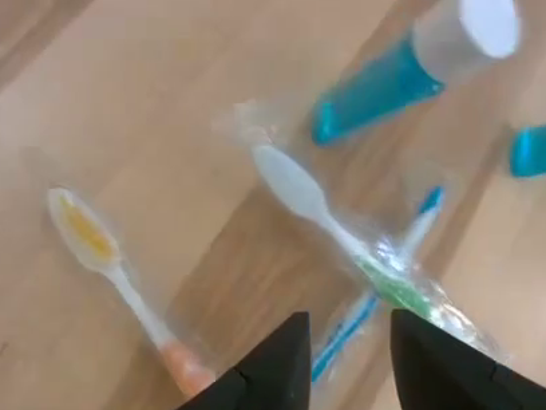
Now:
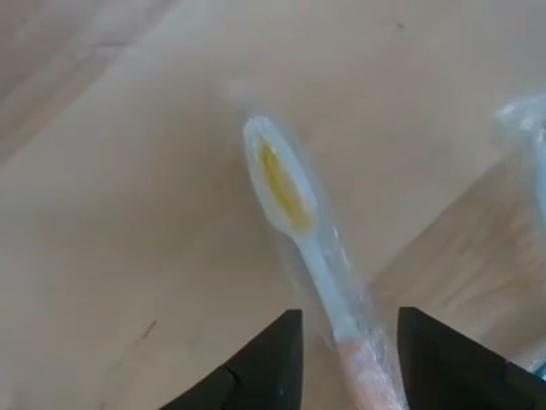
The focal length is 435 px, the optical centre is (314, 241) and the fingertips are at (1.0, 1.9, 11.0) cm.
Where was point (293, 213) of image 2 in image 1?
[102, 249]
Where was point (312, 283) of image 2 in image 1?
[125, 302]
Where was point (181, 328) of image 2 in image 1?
[31, 343]
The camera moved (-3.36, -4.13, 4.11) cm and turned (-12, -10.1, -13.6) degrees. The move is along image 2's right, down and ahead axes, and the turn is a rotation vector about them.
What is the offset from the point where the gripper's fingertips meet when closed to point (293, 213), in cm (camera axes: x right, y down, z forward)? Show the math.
Match in image 1: (102, 249)
Lens distortion: small
Without the rotation = (102, 249) rotated by (12, 10.1, 13.6) degrees = (200, 120)
Shift in x = 200 - 293 = -93 px
Pixels from centre = 200 - 314 = -114 px
Depth = (focal length * move right - pixels from centre * move ahead) / shift = (435 * (-3.36) - (-114) * 4.11) / (-93) = (-1461.6 - (-468.54)) / (-93) = -993.06 / (-93) = 10.7 cm
Right of the camera = (x - centre x) * depth / focal length = (293 - 314) * 10.7 / 435 = -0.5 cm
Down from the camera = (y - centre y) * depth / focal length = (213 - 241) * 10.7 / 435 = -0.7 cm
Offset = (right, down, depth) - fingertips = (-0.5, -0.7, 10.7) - (1.0, 1.9, 11.0) = (-1.5, -2.6, -0.3) cm
Between the fingers? no
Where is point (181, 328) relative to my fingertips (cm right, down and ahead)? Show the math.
Match in image 1: (31, 343)
Lens distortion: small
Without the rotation = (31, 343) rotated by (12, 10.1, 13.6) degrees = (128, 192)
Shift in y = 192 - 328 = -136 px
Pixels from centre = 192 - 241 = -49 px
Depth = (focal length * move down - pixels from centre * move ahead) / shift = (435 * (-4.13) - (-49) * 4.11) / (-136) = (-1796.55 - (-201.39)) / (-136) = -1595.16 / (-136) = 11.7 cm
Right of the camera = (x - centre x) * depth / focal length = (181 - 314) * 11.7 / 435 = -3.6 cm
Down from the camera = (y - centre y) * depth / focal length = (328 - 241) * 11.7 / 435 = 2.3 cm
Offset = (right, down, depth) - fingertips = (-3.6, 2.3, 11.7) - (1.0, 1.9, 11.0) = (-4.6, 0.4, 0.7) cm
Between the fingers? maybe
